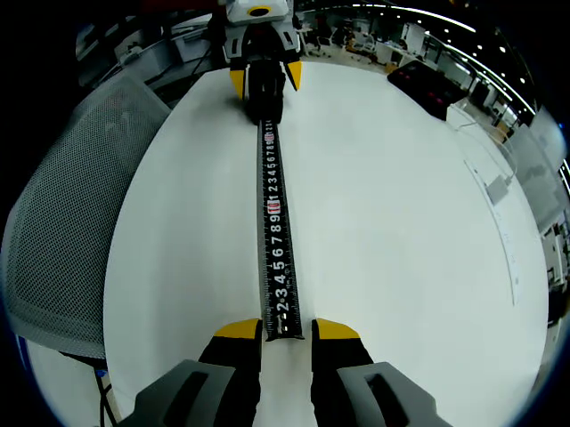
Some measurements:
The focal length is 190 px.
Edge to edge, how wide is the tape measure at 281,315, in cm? 2.5 cm
